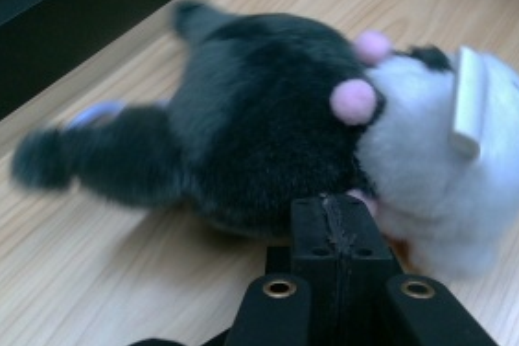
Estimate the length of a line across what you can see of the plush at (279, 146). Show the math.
Actual span ≈ 5.5 cm
Edge pixels: (261, 236), (307, 18)
Apparent span = √((307 − 261)² + (236 − 18)²) = 223 px
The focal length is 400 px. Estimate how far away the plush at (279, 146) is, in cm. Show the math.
Distance from the camera = focal length × actual span / apparent span = 400 × 5.5 / 223 = 9.9 cm
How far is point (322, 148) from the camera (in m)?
0.092
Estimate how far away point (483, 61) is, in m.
0.082
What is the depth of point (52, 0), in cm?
14.2
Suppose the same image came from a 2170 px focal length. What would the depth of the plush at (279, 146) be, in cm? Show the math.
Distance from the camera = focal length × actual span / apparent span = 2170 × 5.5 / 223 = 53.5 cm
